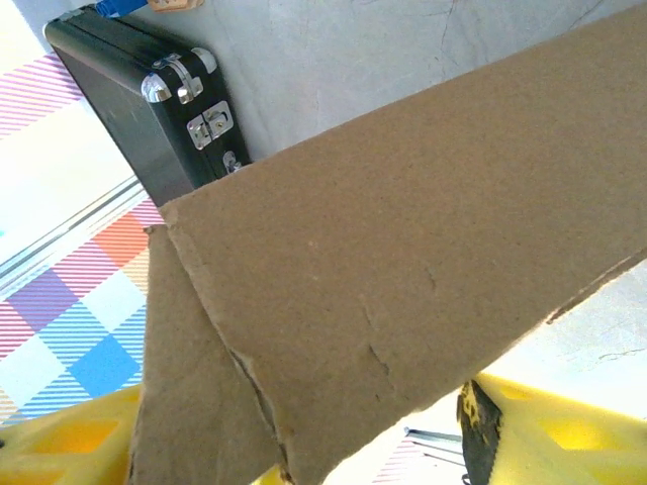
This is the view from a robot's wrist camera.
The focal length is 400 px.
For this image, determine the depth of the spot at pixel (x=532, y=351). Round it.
0.28 metres

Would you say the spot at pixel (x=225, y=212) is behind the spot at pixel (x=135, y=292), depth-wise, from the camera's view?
no

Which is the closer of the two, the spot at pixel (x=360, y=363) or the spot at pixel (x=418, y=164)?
the spot at pixel (x=360, y=363)

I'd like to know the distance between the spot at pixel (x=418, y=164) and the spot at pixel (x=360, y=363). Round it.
0.05 metres

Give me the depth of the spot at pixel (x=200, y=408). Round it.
0.06 metres

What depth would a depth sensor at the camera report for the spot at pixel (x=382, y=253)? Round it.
0.08 metres

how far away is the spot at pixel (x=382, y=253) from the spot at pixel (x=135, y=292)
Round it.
0.77 metres

